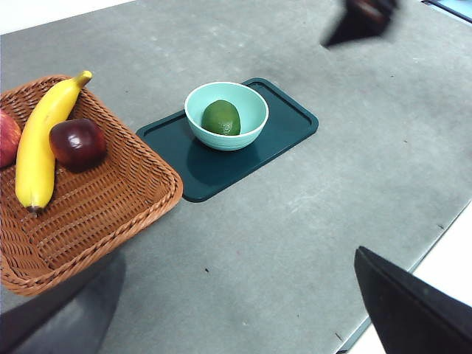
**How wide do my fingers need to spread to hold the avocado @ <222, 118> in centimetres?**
5.5 centimeters.

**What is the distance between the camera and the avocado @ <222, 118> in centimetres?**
48.3 centimeters.

